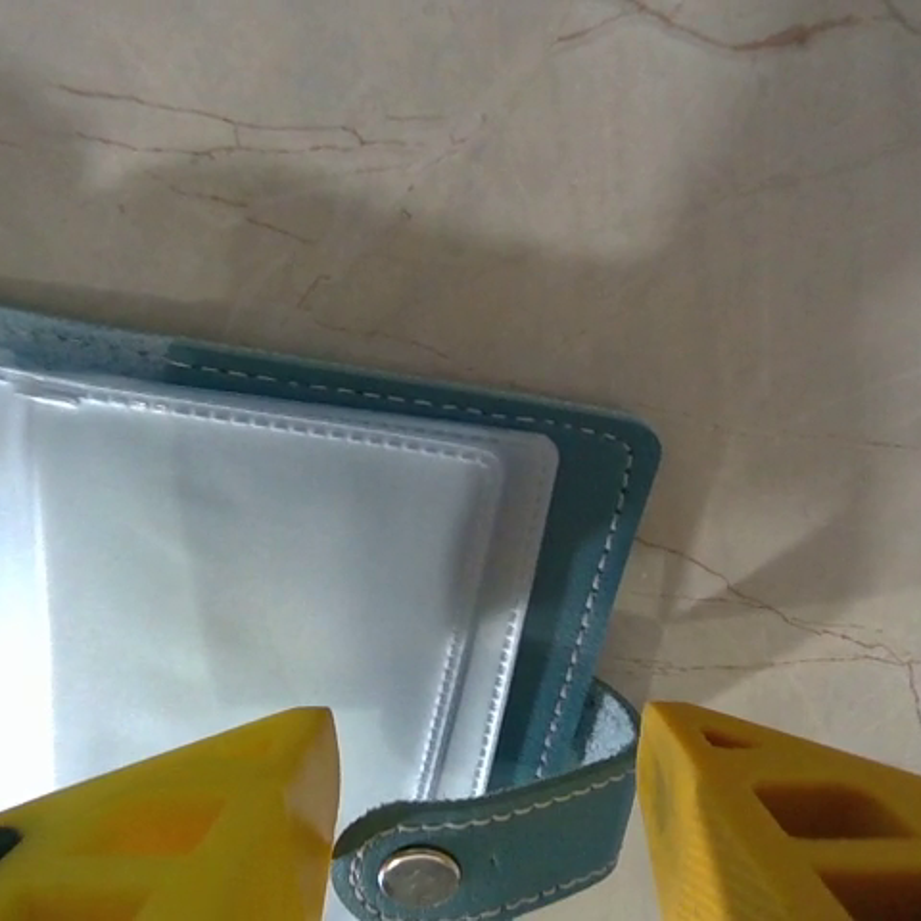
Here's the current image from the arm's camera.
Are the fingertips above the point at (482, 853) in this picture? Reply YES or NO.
YES

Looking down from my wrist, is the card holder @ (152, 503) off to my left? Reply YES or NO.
YES

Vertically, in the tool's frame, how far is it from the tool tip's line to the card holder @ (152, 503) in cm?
up 2.9 cm

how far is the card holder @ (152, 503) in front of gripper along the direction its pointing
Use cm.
1.0 cm

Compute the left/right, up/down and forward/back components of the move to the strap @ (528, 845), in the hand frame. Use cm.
right 0.5 cm, down 0.9 cm and back 0.7 cm

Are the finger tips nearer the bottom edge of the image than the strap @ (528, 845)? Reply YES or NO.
NO

